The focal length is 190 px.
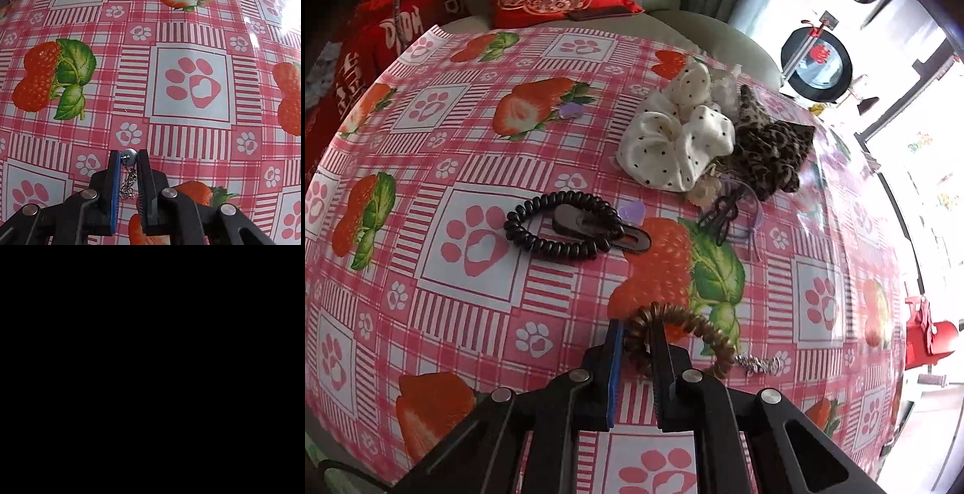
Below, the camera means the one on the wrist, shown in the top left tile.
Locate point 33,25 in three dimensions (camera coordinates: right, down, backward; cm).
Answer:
(-13.3, -11.1, -17.2)

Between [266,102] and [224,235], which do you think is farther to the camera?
[266,102]

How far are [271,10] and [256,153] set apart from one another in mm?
176

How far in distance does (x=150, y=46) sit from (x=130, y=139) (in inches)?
3.27

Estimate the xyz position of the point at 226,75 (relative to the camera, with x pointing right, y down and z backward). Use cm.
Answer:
(6.7, -4.0, -15.7)

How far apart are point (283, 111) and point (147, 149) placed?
0.131 m

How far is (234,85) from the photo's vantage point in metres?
0.156

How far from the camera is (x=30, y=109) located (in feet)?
0.497

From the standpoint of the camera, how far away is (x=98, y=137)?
147mm

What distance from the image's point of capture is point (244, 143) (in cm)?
14.6

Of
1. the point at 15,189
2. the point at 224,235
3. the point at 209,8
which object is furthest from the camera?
the point at 209,8

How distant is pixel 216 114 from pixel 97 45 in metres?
0.121

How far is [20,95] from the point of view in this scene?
0.154 m

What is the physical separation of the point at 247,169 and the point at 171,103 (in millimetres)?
84

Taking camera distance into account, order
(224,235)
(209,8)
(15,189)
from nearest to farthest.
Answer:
(224,235) → (15,189) → (209,8)

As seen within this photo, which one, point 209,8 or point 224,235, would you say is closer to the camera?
point 224,235

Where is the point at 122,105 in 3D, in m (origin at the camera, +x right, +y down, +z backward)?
(-0.022, -0.014, -0.152)

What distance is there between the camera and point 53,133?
148 mm

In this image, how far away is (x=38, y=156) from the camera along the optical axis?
0.471 ft

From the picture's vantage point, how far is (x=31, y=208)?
59 millimetres

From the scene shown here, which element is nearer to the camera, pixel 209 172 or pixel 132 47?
pixel 209 172

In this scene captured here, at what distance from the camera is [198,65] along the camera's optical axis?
158 mm

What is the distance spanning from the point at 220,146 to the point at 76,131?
11.6 cm
